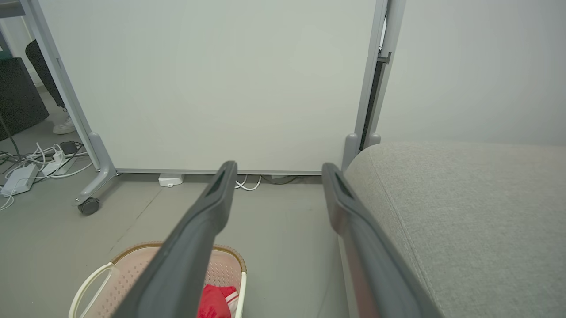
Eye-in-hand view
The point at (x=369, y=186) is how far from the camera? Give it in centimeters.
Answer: I'd estimate 38.5 centimeters.
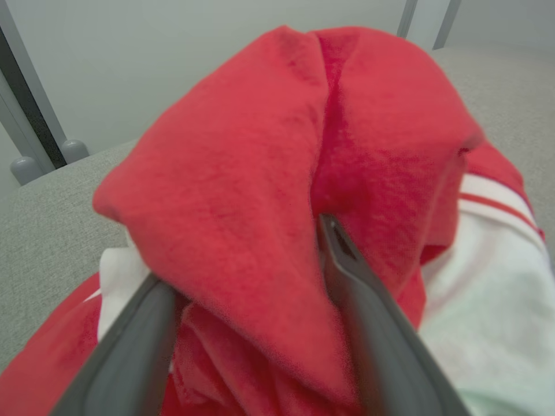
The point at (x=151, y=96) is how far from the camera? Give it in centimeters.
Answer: I'd estimate 52.6 centimeters.
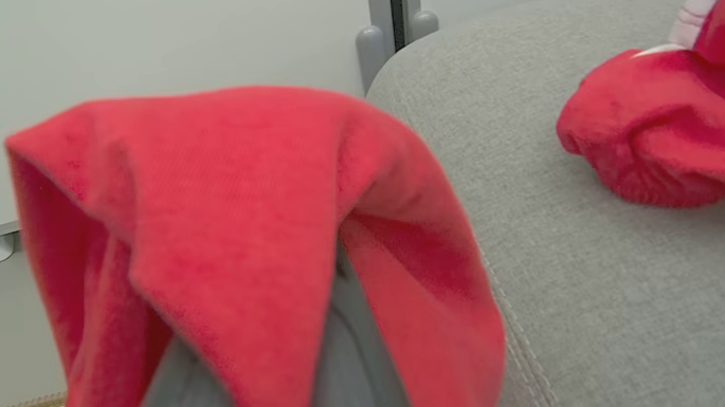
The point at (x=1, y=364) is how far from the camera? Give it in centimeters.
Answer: I'd estimate 66.0 centimeters.
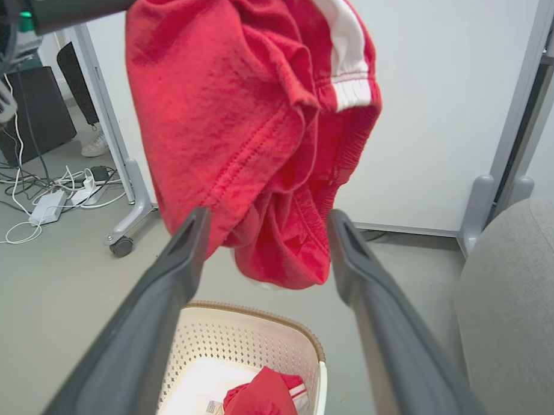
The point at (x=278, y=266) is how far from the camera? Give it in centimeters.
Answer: I'd estimate 16.7 centimeters.
